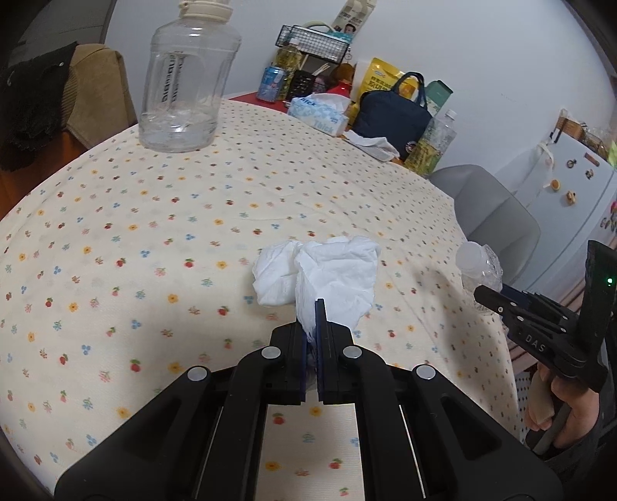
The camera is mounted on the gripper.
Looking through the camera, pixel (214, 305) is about 151 mm away.
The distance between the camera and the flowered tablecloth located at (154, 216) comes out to 180 mm.
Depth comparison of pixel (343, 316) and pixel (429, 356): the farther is pixel (429, 356).
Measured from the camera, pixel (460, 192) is 700 mm away.
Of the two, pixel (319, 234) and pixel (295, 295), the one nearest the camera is pixel (295, 295).
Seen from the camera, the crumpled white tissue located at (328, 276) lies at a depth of 134 mm.
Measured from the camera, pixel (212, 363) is 122 mm away.
